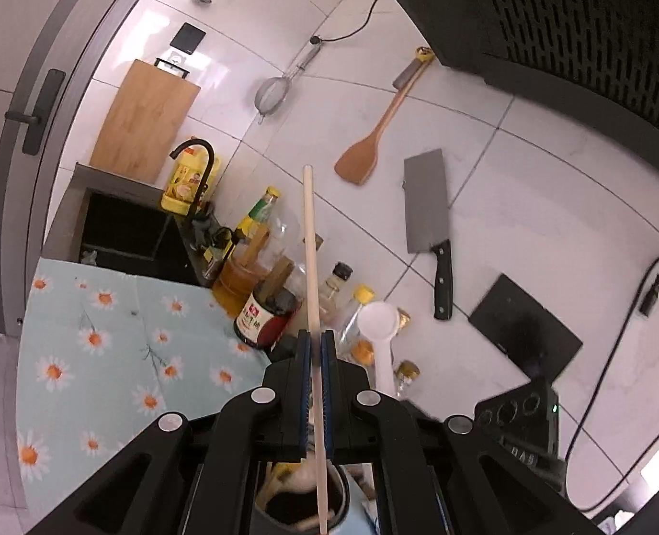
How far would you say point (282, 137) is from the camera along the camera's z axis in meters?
0.803

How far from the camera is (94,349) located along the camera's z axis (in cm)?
32.3

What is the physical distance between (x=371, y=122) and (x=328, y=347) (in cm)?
61.5

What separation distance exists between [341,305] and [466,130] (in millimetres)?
400

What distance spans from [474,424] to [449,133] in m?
0.537

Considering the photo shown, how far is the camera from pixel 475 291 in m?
0.414

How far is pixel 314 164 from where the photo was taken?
69.3 centimetres

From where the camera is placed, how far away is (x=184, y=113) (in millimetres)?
772

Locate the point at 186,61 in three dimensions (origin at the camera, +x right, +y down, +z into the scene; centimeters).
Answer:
(-43.8, -64.5, 67.4)

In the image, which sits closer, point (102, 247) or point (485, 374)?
point (485, 374)

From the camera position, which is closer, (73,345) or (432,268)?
(73,345)

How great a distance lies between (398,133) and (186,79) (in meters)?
0.693

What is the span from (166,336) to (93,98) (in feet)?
2.525

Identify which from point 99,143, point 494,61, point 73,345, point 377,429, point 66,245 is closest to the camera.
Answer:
point 377,429

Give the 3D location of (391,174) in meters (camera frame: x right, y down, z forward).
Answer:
(0.121, -0.180, 0.548)

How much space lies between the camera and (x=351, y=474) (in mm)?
402

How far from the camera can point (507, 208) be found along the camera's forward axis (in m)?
0.397

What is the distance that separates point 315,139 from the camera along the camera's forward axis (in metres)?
0.710

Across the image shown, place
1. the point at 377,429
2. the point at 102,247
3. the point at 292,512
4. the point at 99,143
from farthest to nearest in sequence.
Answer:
the point at 102,247
the point at 99,143
the point at 292,512
the point at 377,429

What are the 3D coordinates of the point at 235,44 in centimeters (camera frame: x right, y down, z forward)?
(-29.7, -72.8, 72.7)

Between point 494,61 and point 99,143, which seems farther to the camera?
point 99,143

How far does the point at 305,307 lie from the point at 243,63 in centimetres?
82.9

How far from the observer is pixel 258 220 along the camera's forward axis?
683 millimetres
